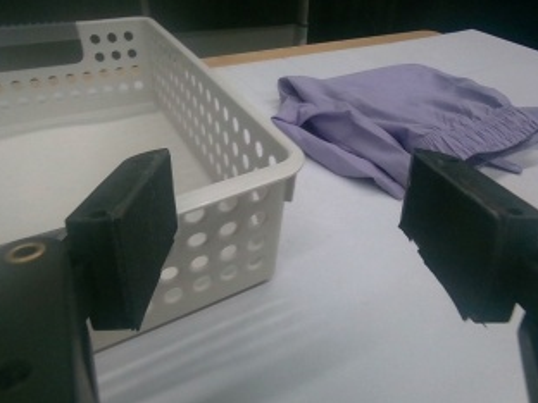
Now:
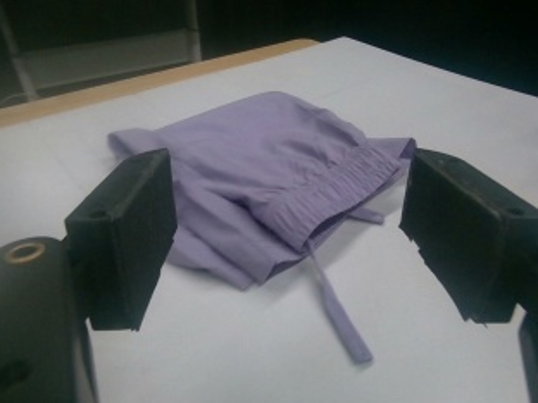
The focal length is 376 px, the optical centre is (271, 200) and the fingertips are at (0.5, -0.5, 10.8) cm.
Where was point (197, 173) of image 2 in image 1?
[358, 111]
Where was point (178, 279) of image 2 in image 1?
[345, 185]
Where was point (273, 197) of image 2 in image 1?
[430, 131]
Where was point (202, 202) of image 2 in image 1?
[370, 128]
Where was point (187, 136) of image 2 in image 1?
[346, 86]
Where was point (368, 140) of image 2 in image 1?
[510, 104]
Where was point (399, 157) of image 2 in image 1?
out of view
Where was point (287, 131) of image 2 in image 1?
[430, 93]
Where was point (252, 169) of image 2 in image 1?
[406, 114]
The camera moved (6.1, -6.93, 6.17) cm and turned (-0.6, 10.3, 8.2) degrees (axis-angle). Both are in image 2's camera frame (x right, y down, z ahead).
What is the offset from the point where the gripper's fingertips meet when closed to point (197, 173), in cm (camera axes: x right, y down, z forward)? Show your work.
In image 1: (358, 111)
Lens distortion: small
Without the rotation = (358, 111) rotated by (0.6, -10.3, -8.2) degrees = (276, 102)
Disparity in x = 276 − 197 = 79 px
Pixels from centre = 276 − 271 = 5 px
Depth = (focal length × move right − pixels from centre × move ahead) / disparity = (376 × 6.1 − 5 × 6.17) / 79 = (2293.6 − 30.85) / 79 = 2262.75 / 79 = 28.6 cm
Right of the camera = (x − centre x) × depth / focal length = (197 − 271) × 28.6 / 376 = -5.6 cm
Down from the camera = (y − centre y) × depth / focal length = (173 − 200) × 28.6 / 376 = -2.1 cm
Offset = (right, down, depth) − fingertips = (-5.6, -2.1, 28.6) − (0.5, -0.5, 10.8) = (-6.1, -1.6, 17.8) cm
Between the fingers? no
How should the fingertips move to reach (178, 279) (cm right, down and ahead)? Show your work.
In image 1: (345, 185)
Lens distortion: small
Without the rotation = (345, 185) rotated by (0.6, -10.3, -8.2) degrees = (274, 176)
Disparity in y = 176 − 279 = -103 px
Pixels from centre = 176 − 200 = -24 px
Depth = (focal length × move down − pixels from centre × move ahead) / disparity = (376 × (-6.93) − (-24) × 6.17) / (-103) = (-2605.68 − (-148.08)) / (-103) = -2457.6 / (-103) = 23.9 cm
Right of the camera = (x − centre x) × depth / focal length = (178 − 271) × 23.9 / 376 = -5.9 cm
Down from the camera = (y − centre y) × depth / focal length = (279 − 200) × 23.9 / 376 = 5.0 cm
Offset = (right, down, depth) − fingertips = (-5.9, 5.0, 23.9) − (0.5, -0.5, 10.8) = (-6.4, 5.5, 13.1) cm
Between the fingers? no
